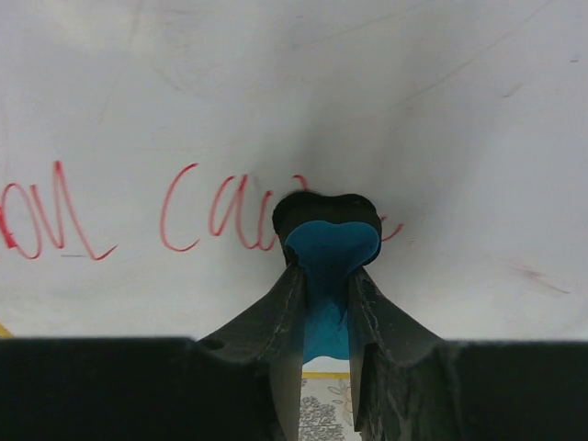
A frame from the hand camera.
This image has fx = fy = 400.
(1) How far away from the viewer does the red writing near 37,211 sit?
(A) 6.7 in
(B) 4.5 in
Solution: (A)
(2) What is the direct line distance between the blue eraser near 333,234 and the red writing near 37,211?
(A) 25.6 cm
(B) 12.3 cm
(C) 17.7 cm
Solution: (B)
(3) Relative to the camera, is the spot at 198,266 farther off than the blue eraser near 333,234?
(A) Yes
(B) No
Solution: (A)
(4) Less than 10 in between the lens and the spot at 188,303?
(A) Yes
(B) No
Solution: (A)
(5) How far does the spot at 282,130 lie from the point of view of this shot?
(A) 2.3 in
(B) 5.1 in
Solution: (B)
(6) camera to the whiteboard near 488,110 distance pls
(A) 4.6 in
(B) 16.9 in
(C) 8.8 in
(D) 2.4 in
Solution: (A)
